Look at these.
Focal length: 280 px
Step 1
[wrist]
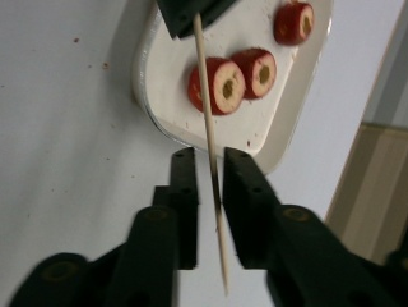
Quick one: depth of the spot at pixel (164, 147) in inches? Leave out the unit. 6.0
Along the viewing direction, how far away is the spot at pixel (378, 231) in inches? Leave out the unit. 51.3
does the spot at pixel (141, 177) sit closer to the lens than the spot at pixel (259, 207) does no
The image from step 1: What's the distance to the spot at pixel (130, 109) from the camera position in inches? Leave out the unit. 5.1
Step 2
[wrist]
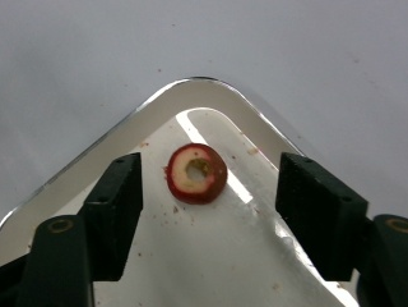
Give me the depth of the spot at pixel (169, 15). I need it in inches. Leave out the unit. 6.8
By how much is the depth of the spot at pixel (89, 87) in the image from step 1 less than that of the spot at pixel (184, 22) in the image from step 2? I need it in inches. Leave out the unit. 2.3
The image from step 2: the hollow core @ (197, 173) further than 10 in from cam no
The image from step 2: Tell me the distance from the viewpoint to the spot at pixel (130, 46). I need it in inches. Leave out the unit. 6.7
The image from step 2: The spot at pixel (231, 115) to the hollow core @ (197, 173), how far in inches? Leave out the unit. 1.6
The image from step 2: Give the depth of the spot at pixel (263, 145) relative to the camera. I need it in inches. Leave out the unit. 5.6
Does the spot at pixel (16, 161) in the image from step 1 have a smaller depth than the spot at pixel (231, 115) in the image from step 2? yes
